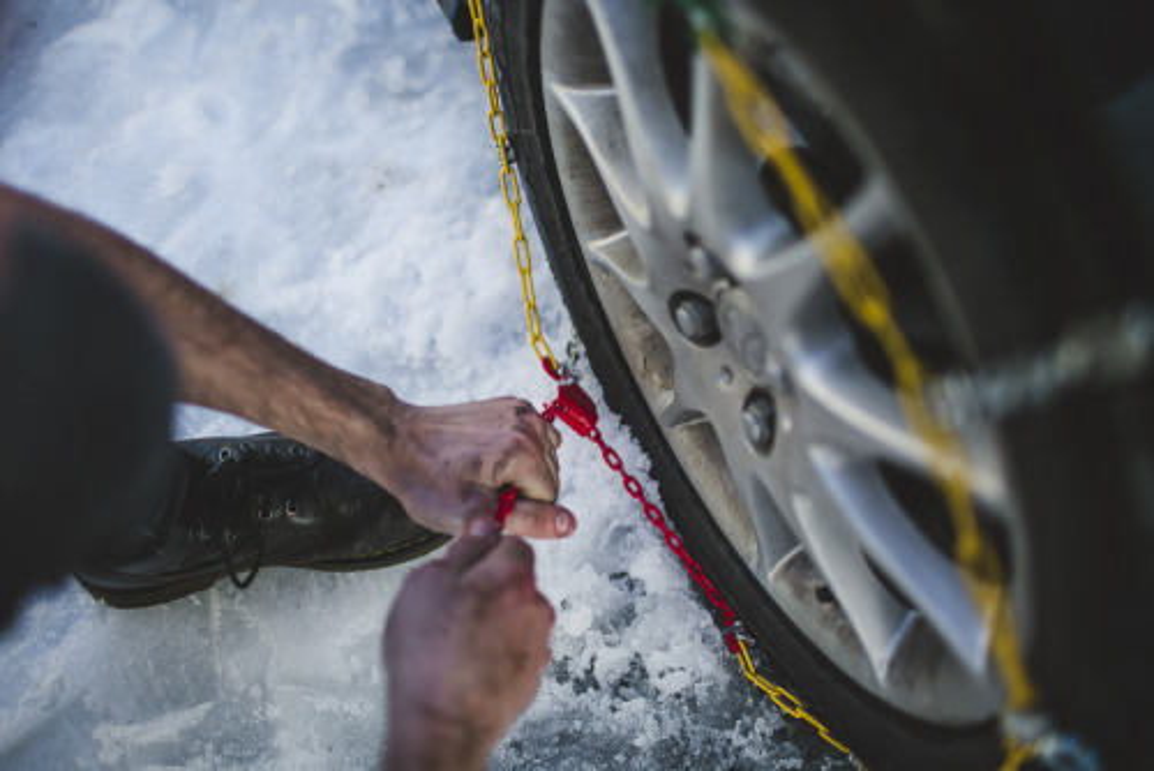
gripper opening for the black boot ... 94 millimeters.
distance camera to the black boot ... 838 millimeters.
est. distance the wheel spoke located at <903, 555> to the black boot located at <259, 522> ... 477 millimeters.
